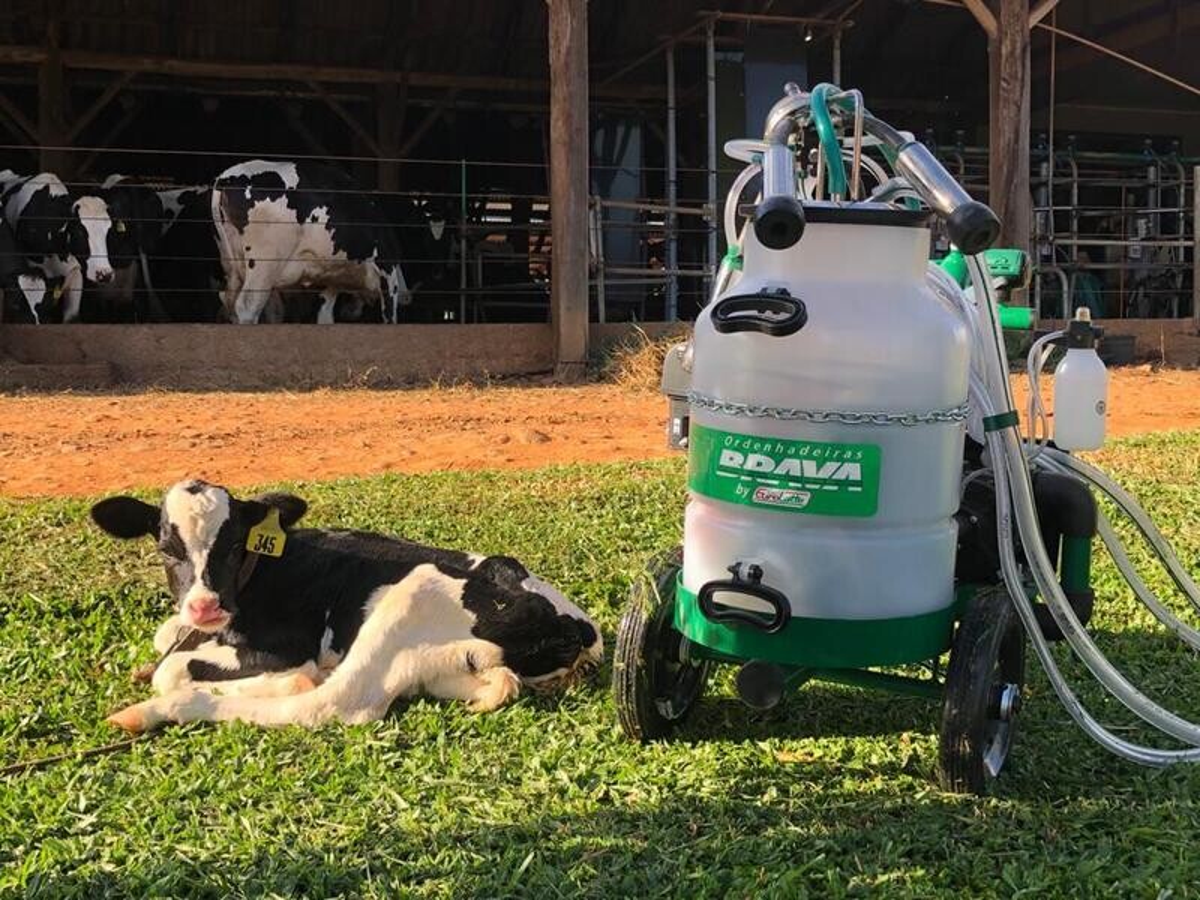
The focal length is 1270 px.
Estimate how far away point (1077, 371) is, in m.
2.941
